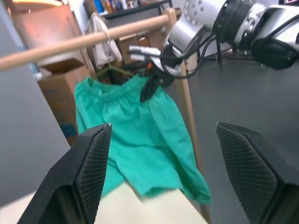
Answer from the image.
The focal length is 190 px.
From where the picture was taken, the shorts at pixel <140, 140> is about 0.46 m away.
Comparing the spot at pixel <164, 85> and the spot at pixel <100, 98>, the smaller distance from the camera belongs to the spot at pixel <164, 85>.
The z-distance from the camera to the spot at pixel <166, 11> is 0.44 m.
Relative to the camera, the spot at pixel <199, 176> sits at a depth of 0.40 m.
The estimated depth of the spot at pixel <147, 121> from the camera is 0.45 m.
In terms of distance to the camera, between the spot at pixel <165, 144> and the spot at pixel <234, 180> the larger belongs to the spot at pixel <165, 144>.
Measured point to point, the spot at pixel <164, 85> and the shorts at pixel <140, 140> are 0.15 m apart.
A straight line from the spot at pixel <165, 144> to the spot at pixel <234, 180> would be 0.35 m long.
